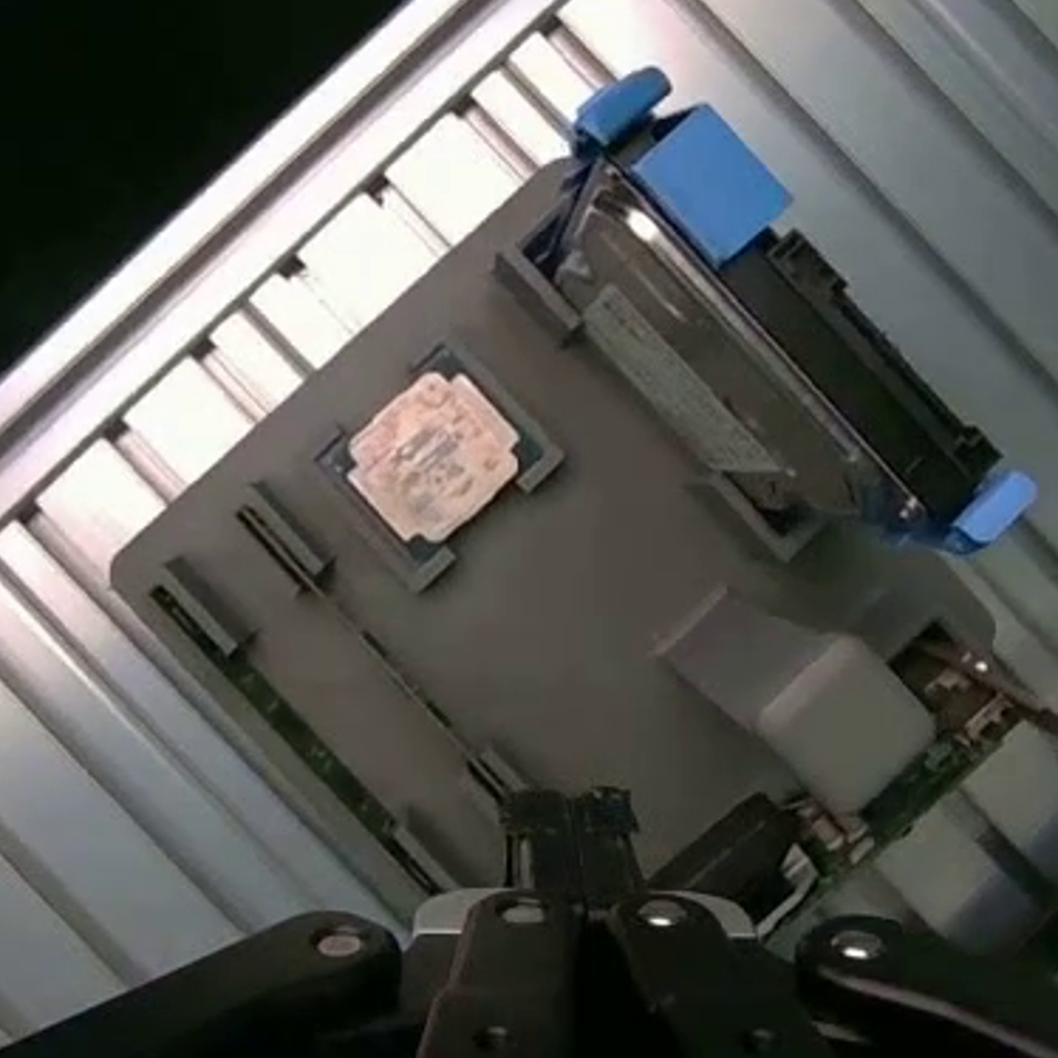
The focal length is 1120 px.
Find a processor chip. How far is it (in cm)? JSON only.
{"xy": [434, 456], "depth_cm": 35.0}
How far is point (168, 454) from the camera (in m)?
0.370
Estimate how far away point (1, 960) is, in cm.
36.5
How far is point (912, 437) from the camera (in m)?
0.219
